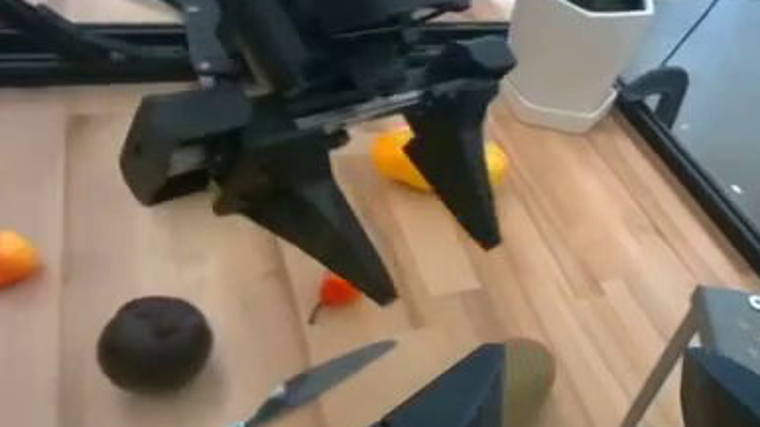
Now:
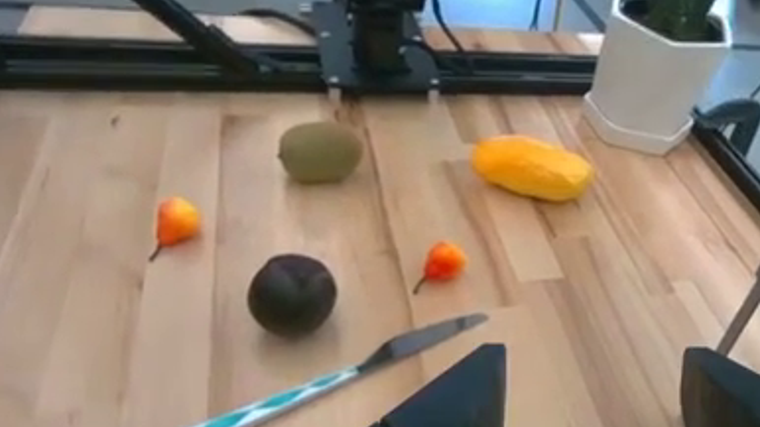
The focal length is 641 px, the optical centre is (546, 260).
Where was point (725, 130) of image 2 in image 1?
[650, 102]
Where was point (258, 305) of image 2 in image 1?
[112, 365]
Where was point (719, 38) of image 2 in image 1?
[640, 5]
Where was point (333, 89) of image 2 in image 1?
[205, 77]
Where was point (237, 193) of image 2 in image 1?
[88, 215]
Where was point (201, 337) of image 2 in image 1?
[45, 406]
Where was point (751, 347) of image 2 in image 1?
hidden
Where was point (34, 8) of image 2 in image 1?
out of view
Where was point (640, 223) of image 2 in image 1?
[564, 215]
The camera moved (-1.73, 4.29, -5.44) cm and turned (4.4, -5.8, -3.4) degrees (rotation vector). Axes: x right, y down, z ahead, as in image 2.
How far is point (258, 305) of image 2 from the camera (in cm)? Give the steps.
Same point in image 1: (112, 365)
Lens distortion: small
With the camera's turn undone = (112, 365) rotated by (-4.4, 5.8, 3.4) degrees = (189, 385)
Parallax in y = 385 - 305 = 80 px
Pixels from centre = 385 - 260 = 125 px
Depth = (focal length · move down - pixels from centre · move ahead) / parallax = (641 · 4.29 - 125 · (-5.44)) / 80 = (2749.89 - (-680)) / 80 = 3429.89 / 80 = 42.9 cm
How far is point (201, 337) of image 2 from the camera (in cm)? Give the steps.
Same point in image 1: (45, 406)
Lens distortion: small
With the camera's turn undone = (45, 406) rotated by (-4.4, 5.8, 3.4) degrees = (126, 420)
Parallax in y = 420 - 337 = 83 px
Pixels from centre = 420 - 260 = 160 px
Depth = (focal length · move down - pixels from centre · move ahead) / parallax = (641 · 4.29 - 160 · (-5.44)) / 83 = (2749.89 - (-870.4)) / 83 = 3620.29 / 83 = 43.6 cm
